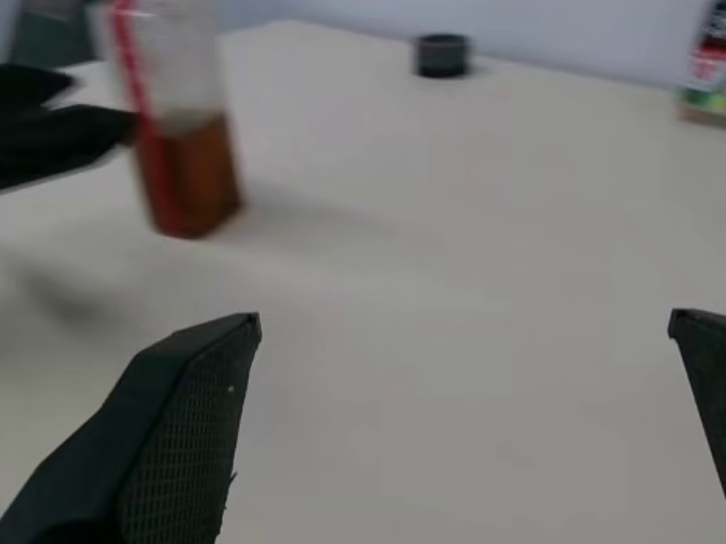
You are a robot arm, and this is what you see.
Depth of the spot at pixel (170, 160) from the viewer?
37.2 cm

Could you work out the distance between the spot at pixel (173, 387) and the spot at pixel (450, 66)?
65.6 cm

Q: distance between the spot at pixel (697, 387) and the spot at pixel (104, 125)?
29.3 cm

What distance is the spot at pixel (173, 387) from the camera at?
7.1 cm

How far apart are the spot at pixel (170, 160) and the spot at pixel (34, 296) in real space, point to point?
10.5 cm

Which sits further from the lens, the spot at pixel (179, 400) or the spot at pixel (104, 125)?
The spot at pixel (104, 125)

